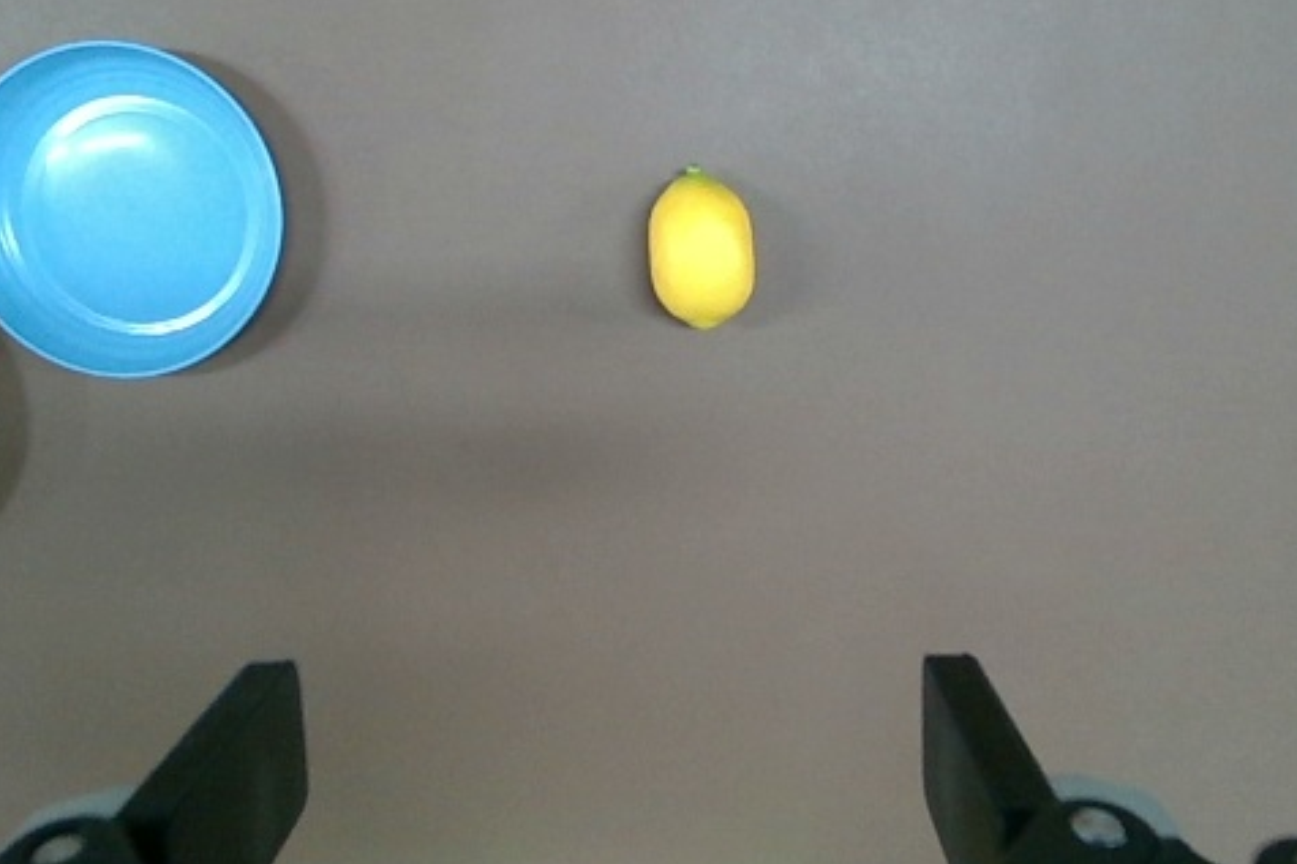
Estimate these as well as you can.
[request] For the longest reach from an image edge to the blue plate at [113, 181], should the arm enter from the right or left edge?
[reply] Right
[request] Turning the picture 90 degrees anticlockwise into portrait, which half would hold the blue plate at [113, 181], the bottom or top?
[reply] Bottom
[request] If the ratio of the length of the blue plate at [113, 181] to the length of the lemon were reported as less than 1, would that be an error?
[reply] Yes
